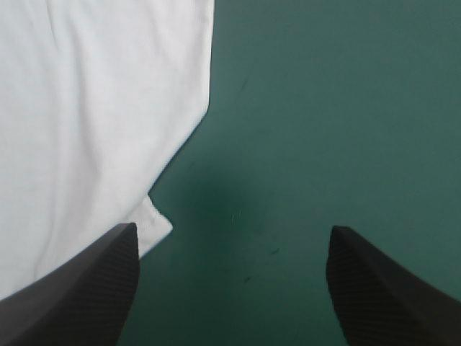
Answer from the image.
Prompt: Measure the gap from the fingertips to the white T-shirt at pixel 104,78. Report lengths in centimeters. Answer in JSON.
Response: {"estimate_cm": 23.7}

